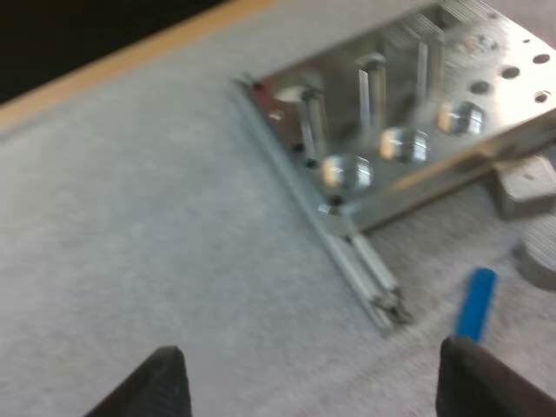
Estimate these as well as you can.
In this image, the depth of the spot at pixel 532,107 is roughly 41.9 cm.
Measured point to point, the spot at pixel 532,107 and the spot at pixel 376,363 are 23.4 cm apart.
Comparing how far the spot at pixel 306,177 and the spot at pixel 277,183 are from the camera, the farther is the spot at pixel 277,183.
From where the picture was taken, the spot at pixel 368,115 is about 44.6 cm away.
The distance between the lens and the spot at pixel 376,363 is 37.8 cm.
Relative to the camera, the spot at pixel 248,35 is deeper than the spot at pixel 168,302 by 20.7 cm.
